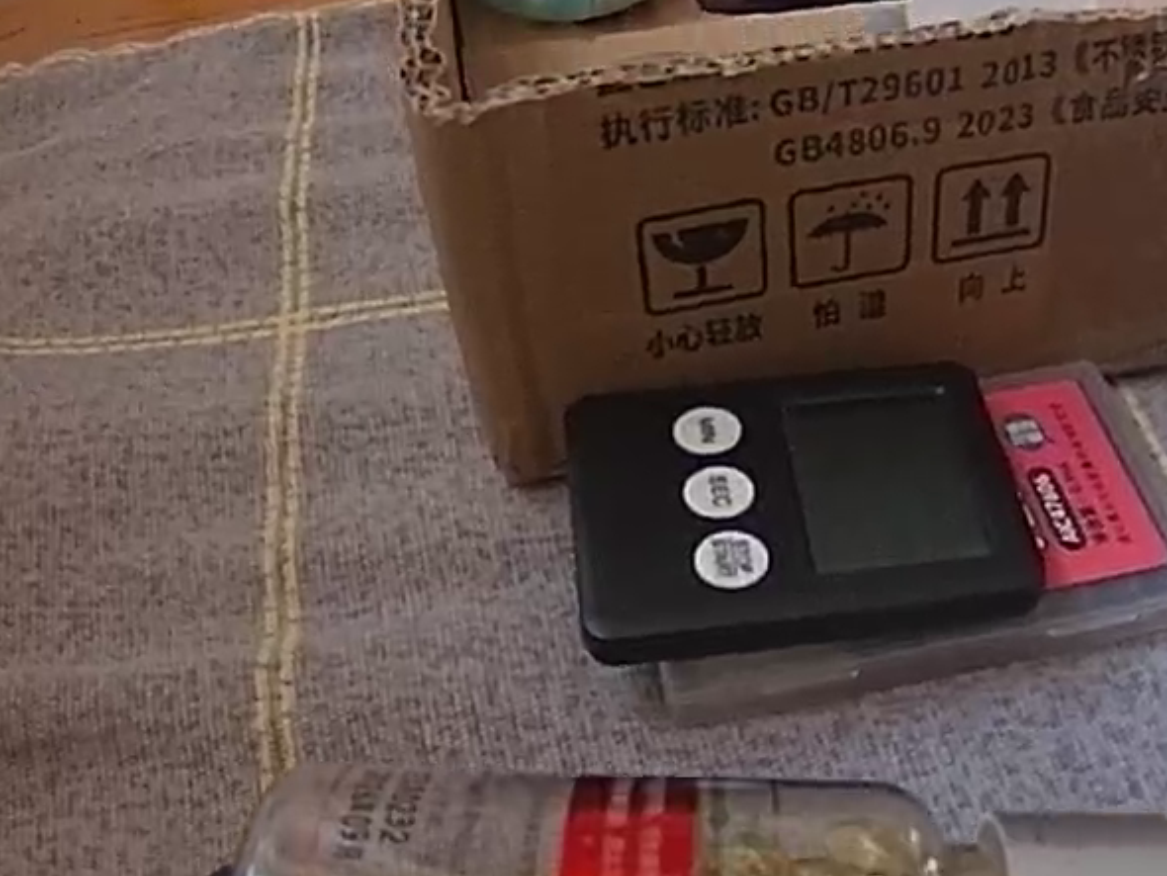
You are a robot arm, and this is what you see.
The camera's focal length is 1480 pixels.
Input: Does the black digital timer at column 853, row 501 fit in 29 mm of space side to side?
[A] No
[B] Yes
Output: A
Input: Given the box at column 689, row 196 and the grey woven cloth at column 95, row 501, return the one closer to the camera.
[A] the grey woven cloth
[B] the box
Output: B
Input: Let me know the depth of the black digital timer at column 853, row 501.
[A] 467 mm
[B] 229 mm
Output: B
